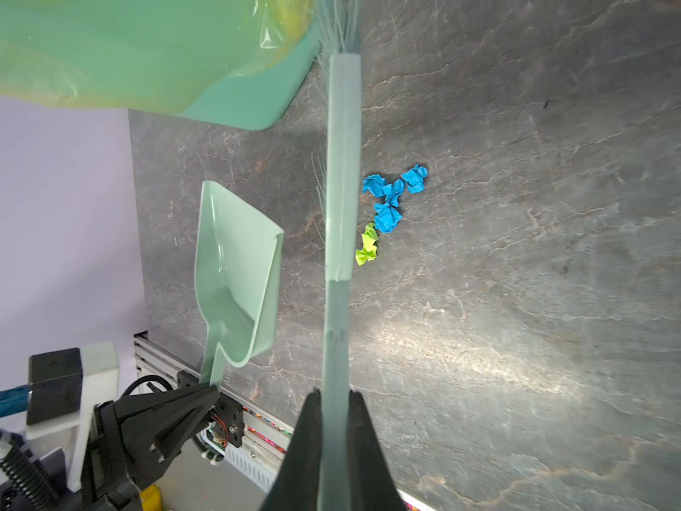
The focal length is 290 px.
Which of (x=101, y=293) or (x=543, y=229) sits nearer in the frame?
(x=543, y=229)

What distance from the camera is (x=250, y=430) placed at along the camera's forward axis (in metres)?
0.48

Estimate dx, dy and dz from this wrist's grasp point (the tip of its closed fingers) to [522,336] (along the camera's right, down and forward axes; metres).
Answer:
(0.152, 0.014, 0.145)

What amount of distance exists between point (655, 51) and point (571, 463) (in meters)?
0.28

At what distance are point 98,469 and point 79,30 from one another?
0.28 m

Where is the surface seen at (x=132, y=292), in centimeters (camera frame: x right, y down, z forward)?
(-50.8, 8.3, 68.5)

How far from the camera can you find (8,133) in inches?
19.71

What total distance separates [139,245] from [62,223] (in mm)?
140

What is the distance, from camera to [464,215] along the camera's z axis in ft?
0.83

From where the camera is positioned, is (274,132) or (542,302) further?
(274,132)

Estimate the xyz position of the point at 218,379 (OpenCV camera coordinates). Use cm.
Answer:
(-12.3, 11.6, 28.8)

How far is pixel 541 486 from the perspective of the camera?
0.25 metres

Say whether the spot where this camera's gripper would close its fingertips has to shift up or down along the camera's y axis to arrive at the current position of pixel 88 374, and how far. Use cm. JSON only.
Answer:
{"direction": "down", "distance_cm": 2.5}

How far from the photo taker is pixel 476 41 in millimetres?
230

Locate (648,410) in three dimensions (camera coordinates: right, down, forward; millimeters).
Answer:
(210, 99, 205)

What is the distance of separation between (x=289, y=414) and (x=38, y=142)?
2.205 feet

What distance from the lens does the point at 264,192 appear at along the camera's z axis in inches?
15.20

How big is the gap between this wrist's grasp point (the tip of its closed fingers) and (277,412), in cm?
38.5

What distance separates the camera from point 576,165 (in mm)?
208

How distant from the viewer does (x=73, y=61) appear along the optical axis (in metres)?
0.17

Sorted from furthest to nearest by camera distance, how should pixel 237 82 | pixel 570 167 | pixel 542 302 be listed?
1. pixel 237 82
2. pixel 542 302
3. pixel 570 167

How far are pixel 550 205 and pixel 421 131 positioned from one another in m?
0.12

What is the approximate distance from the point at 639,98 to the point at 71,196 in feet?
2.78

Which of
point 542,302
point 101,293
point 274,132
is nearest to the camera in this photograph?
point 542,302

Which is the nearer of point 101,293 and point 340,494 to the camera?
point 340,494

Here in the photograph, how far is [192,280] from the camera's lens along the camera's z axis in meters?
0.52

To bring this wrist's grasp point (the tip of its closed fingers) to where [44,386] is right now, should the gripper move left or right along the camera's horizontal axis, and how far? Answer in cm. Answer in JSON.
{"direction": "left", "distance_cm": 17.7}
